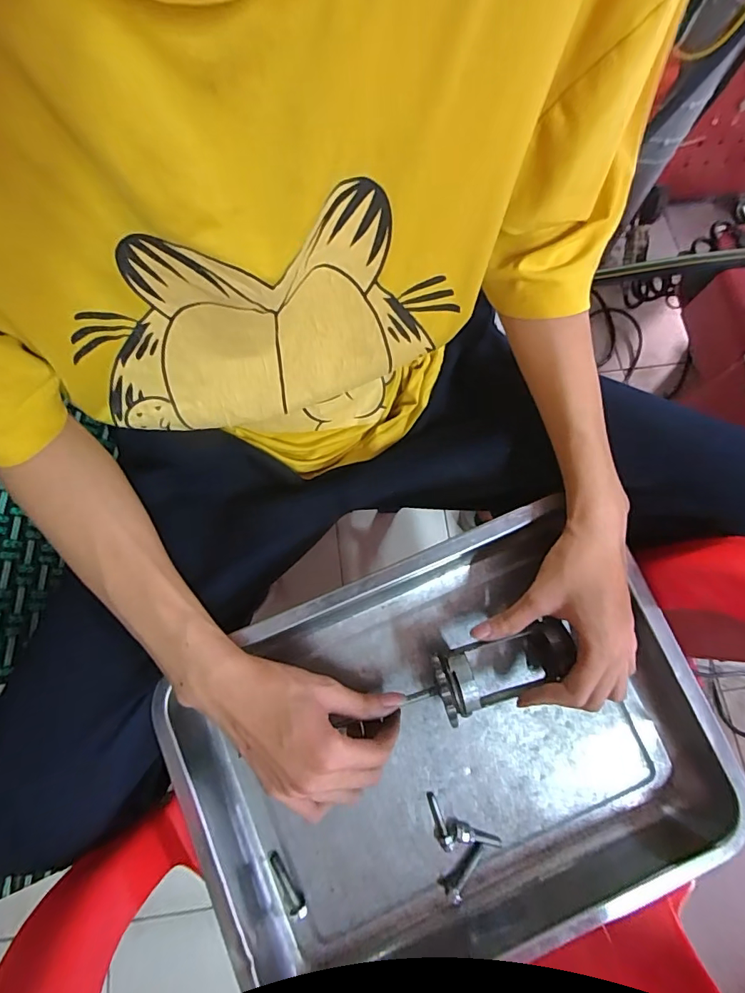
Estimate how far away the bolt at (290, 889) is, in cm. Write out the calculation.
Edges: (274, 850), (301, 918)
True size ≈ 5.7 cm
Apparent size = √((301 − 274)² + (918 − 850)²) = 73 px
Focal length ≈ 460 px
Distance from the camera = focal length × true size / apparent size = 460 × 5.7 / 73 = 35.9 cm
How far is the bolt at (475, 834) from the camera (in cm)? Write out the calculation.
Edges: (449, 827), (498, 848)
True size ≈ 4.3 cm
Apparent size = √((498 − 449)² + (848 − 827)²) = 53 px
Distance from the camera = focal length × true size / apparent size = 460 × 4.3 / 53 = 37.3 cm
